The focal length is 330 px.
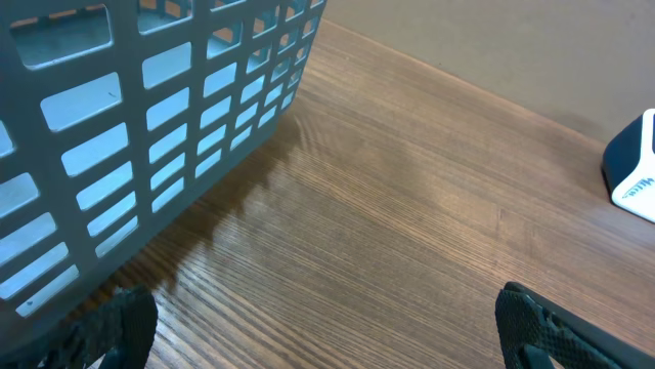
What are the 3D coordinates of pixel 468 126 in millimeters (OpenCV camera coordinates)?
(194, -82, 460)

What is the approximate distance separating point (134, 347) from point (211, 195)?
201 millimetres

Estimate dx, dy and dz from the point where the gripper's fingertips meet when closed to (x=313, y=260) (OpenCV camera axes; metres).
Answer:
(-0.011, 0.025, 0.162)

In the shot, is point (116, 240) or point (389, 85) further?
point (389, 85)

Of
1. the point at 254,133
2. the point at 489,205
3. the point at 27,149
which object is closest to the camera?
the point at 27,149

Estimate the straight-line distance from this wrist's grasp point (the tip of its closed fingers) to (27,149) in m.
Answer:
0.102

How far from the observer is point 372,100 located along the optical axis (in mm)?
444

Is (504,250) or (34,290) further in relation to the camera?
(504,250)

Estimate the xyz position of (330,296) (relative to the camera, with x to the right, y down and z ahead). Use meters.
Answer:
(0.001, 0.081, 0.241)

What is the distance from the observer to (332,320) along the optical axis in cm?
23.0

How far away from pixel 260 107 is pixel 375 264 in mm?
153

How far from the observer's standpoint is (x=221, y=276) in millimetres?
231

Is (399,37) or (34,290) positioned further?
(399,37)

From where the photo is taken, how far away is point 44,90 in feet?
0.314

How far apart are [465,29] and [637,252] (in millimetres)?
377

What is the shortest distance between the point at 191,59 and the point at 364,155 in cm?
23.8

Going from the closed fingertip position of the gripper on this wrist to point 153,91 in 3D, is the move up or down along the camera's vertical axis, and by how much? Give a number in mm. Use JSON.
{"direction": "up", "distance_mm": 72}

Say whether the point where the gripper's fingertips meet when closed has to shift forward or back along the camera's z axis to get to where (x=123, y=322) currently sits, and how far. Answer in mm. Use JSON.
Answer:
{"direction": "back", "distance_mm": 17}

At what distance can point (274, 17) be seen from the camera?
209 mm

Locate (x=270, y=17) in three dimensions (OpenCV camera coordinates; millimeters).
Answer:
(-34, -99, 196)

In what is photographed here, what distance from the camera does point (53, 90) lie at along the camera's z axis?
0.098m

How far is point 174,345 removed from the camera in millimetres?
195

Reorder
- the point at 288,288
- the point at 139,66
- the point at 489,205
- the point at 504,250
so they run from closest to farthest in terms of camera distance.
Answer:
the point at 139,66
the point at 288,288
the point at 504,250
the point at 489,205

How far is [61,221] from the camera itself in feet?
0.434

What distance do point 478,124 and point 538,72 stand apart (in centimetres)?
15.1

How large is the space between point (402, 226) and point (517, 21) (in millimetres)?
394

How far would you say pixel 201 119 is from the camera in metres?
0.197
